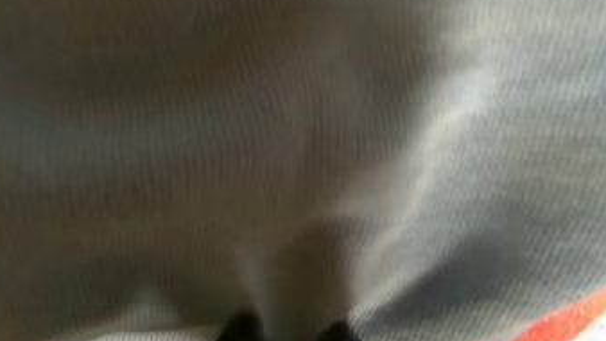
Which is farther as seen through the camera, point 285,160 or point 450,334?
point 450,334

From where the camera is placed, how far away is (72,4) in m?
0.065

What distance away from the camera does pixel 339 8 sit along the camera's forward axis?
6.7 cm

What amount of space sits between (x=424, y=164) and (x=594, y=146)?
2.3cm

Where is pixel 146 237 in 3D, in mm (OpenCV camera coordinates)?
(-22, 9, 80)

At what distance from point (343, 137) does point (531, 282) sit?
4.2 cm

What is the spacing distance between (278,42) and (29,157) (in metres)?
0.034

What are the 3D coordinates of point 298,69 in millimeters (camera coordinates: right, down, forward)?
(-1, -12, 70)

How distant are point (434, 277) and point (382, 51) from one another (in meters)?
0.041

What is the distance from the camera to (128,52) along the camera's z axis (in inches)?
2.68

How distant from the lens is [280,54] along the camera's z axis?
69mm

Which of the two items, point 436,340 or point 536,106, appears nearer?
point 536,106

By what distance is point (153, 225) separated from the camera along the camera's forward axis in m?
0.079

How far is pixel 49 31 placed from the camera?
66 millimetres

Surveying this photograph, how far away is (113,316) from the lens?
8.7 cm

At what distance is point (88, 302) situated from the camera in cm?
8.5

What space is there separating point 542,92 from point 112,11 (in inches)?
2.16

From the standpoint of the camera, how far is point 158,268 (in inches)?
3.29

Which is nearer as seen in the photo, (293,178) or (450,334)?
(293,178)

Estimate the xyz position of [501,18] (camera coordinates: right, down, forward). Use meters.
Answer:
(0.024, -0.018, 0.070)

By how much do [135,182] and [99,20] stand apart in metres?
0.020
